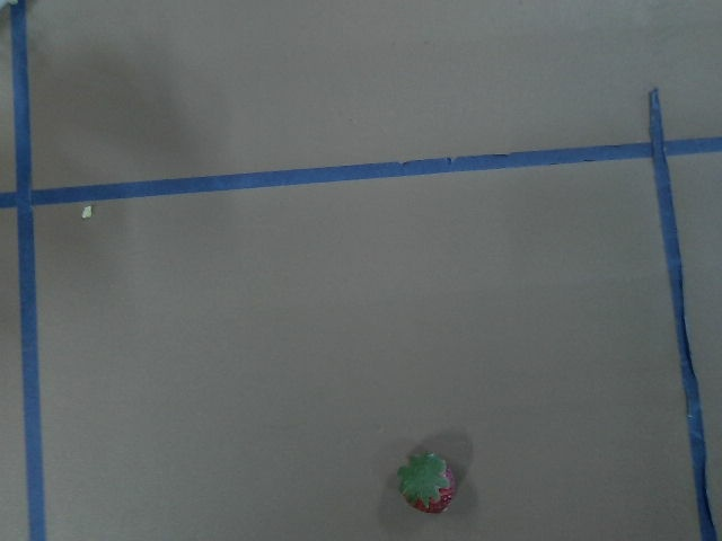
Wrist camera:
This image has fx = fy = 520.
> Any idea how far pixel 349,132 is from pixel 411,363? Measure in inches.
I'd say 5.8 inches.
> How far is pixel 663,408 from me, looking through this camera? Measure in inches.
About 12.6 inches from the camera.
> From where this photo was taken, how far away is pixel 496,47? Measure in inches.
Looks like 13.2 inches.
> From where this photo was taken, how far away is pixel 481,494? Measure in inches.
The depth is 12.4 inches.
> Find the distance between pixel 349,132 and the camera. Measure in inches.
The depth is 12.9 inches.
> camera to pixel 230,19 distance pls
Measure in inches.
13.0 inches from the camera.
